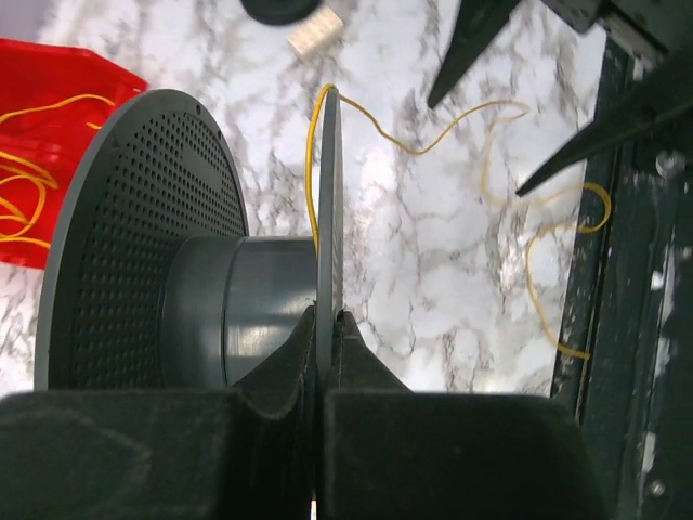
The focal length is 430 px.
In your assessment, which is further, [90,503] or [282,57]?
[282,57]

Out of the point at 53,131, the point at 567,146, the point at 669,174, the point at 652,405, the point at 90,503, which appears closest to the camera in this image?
the point at 90,503

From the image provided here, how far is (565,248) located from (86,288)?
1.517 ft

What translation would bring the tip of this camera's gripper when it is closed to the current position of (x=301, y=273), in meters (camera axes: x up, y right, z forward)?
(0.016, -0.012, 0.011)

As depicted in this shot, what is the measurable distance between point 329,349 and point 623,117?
6.65 inches

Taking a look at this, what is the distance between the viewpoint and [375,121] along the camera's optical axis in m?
0.49

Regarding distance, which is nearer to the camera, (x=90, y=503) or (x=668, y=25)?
(x=90, y=503)

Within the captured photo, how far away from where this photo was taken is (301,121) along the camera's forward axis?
50.6cm

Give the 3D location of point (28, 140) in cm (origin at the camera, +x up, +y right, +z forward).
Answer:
(13.3, -34.1, 44.6)

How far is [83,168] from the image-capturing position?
11.1 centimetres

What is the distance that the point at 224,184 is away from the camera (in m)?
0.22

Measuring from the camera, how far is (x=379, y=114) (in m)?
0.50

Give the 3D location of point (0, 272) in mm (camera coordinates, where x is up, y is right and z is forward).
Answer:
(-9, -423, 508)

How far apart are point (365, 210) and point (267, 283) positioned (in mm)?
336

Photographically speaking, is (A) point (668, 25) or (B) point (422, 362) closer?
(A) point (668, 25)

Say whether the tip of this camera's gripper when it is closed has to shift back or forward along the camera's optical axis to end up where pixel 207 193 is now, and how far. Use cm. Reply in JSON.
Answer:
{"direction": "forward", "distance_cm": 4.5}

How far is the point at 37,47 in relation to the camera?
46.3 centimetres

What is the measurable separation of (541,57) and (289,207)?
34.5cm

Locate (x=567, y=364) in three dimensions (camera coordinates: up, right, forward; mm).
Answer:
(-105, 230, 443)

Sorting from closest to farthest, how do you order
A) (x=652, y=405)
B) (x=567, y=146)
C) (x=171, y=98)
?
(x=171, y=98) < (x=567, y=146) < (x=652, y=405)

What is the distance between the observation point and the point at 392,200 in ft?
1.58

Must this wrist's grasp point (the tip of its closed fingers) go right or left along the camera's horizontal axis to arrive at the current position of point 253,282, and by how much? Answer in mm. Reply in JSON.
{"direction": "left", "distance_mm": 29}

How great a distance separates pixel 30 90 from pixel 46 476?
0.66 m

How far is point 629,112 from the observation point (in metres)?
0.18

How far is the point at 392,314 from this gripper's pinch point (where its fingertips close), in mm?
319

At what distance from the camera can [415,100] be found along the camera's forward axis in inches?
19.65

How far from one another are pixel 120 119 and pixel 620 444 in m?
0.51
